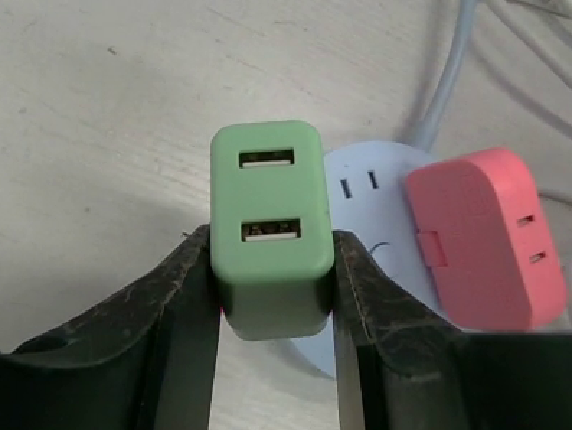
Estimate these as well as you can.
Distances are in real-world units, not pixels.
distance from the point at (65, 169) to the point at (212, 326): 16.8 cm
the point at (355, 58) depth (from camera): 26.5 cm
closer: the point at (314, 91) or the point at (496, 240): The point at (496, 240)
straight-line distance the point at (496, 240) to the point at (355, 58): 11.9 cm
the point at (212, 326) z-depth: 8.4 cm
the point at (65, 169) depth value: 22.9 cm
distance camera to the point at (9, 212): 22.2 cm
